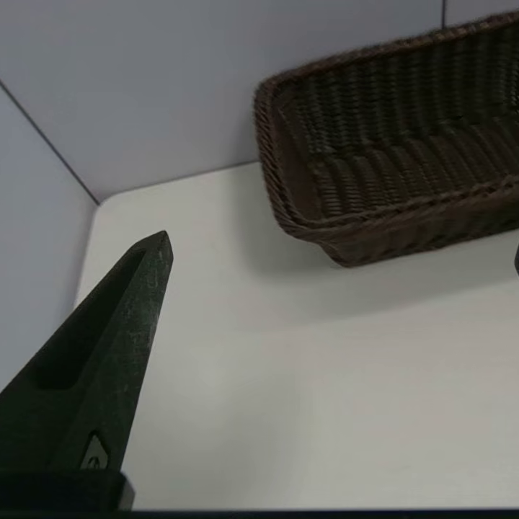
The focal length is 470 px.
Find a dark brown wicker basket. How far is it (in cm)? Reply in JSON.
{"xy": [449, 134], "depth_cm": 47.3}
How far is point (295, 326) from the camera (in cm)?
39.7
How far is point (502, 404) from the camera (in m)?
0.328
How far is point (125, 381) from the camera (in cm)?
9.0
